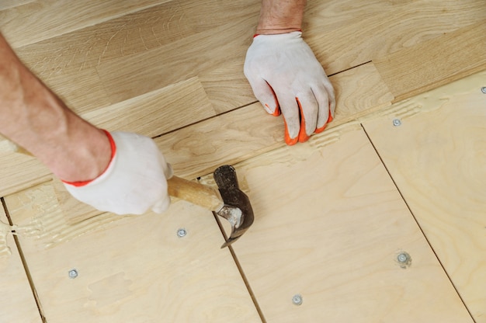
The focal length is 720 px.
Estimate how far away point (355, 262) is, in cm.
106.7
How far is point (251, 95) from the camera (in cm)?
116.7
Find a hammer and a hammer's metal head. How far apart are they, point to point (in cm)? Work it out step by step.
Hammer: at (210, 198), depth ≈ 99.1 cm
Hammer's metal head: at (233, 203), depth ≈ 103.3 cm
Offset in the image plane ≈ 3.2 cm
Depth offset = 103.3 − 99.1 = 4.2 cm
Straight-line distance = √(offset in the image plane² + depth offset²) = √(3.2² + 4.2²) = 5.3 cm
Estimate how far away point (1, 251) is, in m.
1.074
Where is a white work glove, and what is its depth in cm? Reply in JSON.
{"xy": [290, 84], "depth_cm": 113.7}
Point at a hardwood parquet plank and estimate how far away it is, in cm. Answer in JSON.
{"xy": [263, 126], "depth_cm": 114.7}
